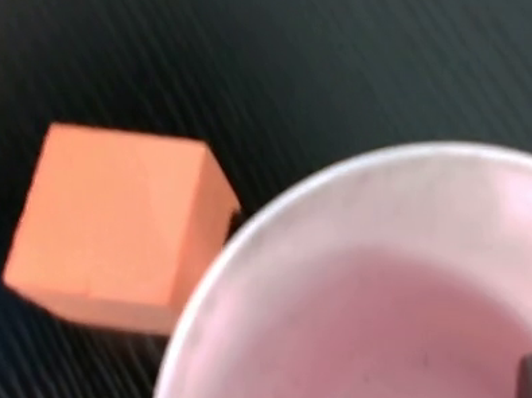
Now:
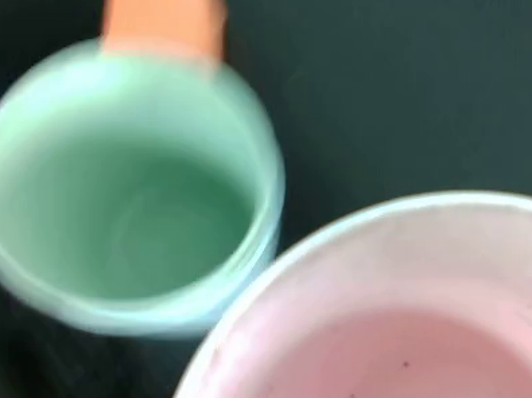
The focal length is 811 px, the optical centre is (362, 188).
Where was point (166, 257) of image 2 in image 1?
out of view
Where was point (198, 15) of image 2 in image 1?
[161, 240]
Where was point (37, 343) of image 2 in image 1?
out of view
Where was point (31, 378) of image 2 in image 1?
out of view
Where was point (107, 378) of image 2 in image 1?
out of view
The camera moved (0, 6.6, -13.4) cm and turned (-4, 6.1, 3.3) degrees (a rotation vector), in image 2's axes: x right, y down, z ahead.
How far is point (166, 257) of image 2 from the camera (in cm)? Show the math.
Same point in image 1: out of view, so can't triangulate
Estimated depth: about 30.2 cm
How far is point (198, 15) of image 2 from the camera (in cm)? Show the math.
Same point in image 1: (161, 240)
Lens distortion: small
With the camera's turn undone = (161, 240) rotated by (4, -6.1, -3.3) degrees = (69, 198)
Shift in y = 198 - 15 = 183 px
Pixels from centre = 198 - 188 = 10 px
Depth = (focal length * move down - pixels from centre * move ahead) / shift = (811 * 6.6 - 10 * (-13.4)) / 183 = (5352.6 - (-134)) / 183 = 5486.6 / 183 = 30.0 cm
